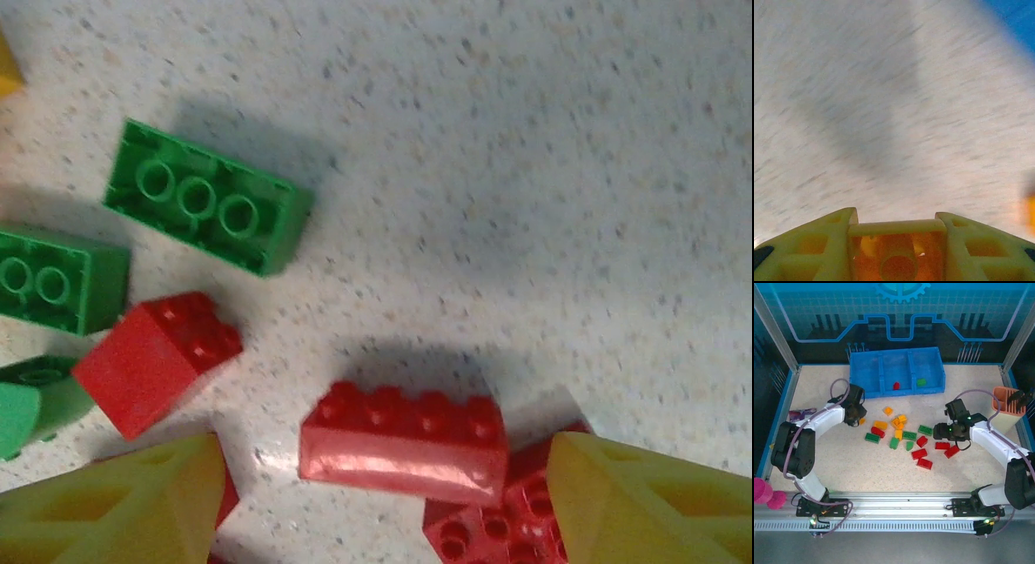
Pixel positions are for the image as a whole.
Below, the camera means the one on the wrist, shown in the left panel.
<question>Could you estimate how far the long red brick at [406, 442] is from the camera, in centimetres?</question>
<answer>13.8 centimetres</answer>
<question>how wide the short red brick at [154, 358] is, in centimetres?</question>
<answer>3.1 centimetres</answer>
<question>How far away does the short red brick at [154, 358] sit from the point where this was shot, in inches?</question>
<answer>5.9 inches</answer>
